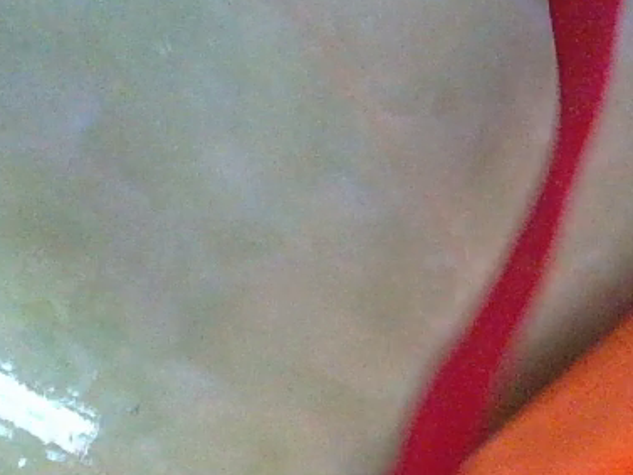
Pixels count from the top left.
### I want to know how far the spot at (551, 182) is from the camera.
0.126 m.

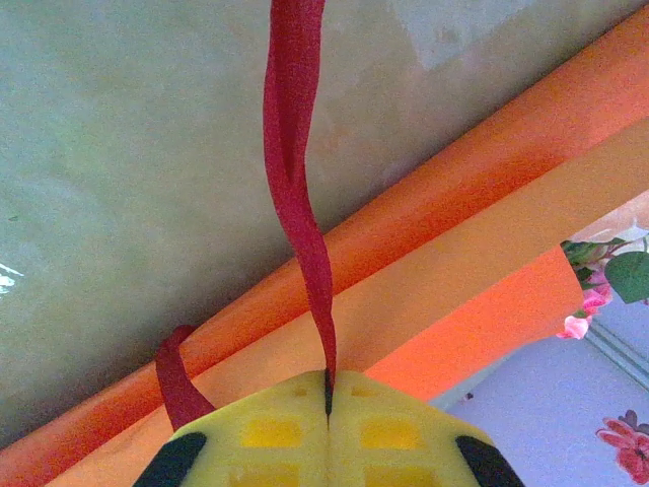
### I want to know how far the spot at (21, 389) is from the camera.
0.121 m.

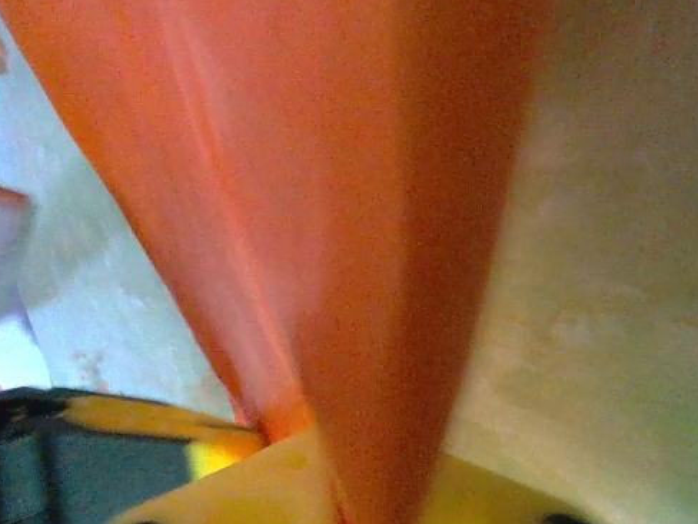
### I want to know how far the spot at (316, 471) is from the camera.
0.077 m.

